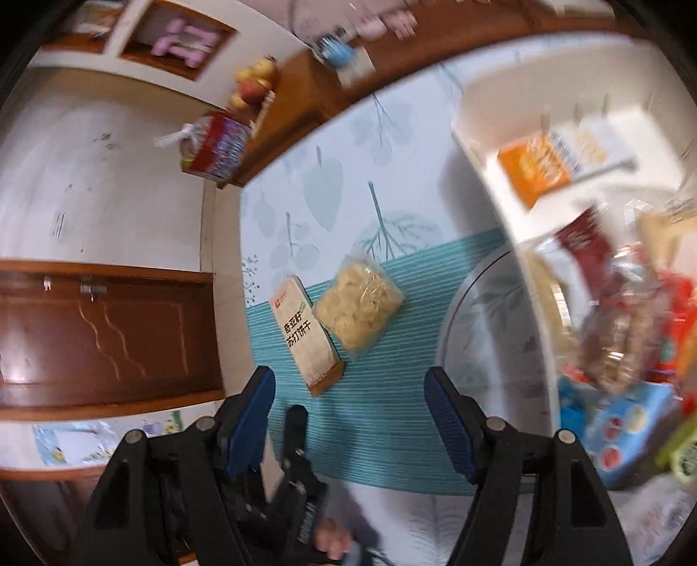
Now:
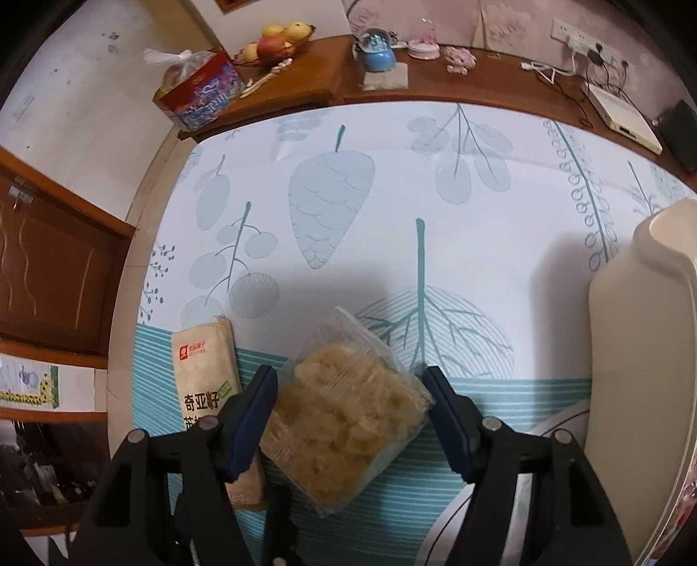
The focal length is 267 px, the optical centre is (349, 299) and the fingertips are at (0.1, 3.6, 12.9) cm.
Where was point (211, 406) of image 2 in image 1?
[298, 320]
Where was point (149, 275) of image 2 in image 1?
[245, 277]
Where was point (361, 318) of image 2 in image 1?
[357, 244]
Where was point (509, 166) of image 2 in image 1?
[411, 122]
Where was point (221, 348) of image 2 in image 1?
[295, 288]
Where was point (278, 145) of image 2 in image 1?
[289, 172]
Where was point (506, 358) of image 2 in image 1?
[436, 232]
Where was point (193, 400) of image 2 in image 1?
[288, 325]
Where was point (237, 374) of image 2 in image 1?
[307, 299]
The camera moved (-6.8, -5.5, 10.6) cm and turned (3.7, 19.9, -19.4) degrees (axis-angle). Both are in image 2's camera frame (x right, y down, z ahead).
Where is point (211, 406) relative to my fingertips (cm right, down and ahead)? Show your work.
Match in image 1: (298, 320)
Lens distortion: too large to triangulate
Depth by eye ≈ 12.5 cm
Right of the camera ≈ -7.6 cm
Down from the camera ≈ 5.9 cm
Offset = (right, down, depth) − fingertips = (-7.6, 5.9, 12.5) − (0.1, 3.6, 12.9) = (-7.7, 2.3, -0.4) cm
Between the fingers? no
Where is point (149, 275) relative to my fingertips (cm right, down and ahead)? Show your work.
Match in image 1: (245, 277)
Lens distortion: noticeable, but triangulation still works here
Corrected for the turn = (245, 277) rotated by (-3.7, -19.9, 19.4) degrees = (134, 233)
Parallax in y = 233 − 275 = -42 px
Pixels from centre = 233 − 299 = -66 px
Depth = (focal length × move down − pixels from centre × move ahead) / parallax = (267 × (-5.5) − (-66) × 10.6) / (-42) = (-1468.5 − (-699.6)) / (-42) = -768.9 / (-42) = 18.3 cm
Right of the camera ≈ -17.4 cm
Down from the camera ≈ -2.1 cm
Offset = (right, down, depth) − fingertips = (-17.4, -2.1, 18.3) − (0.1, 3.6, 12.9) = (-17.5, -5.7, 5.4) cm
Between the fingers? no
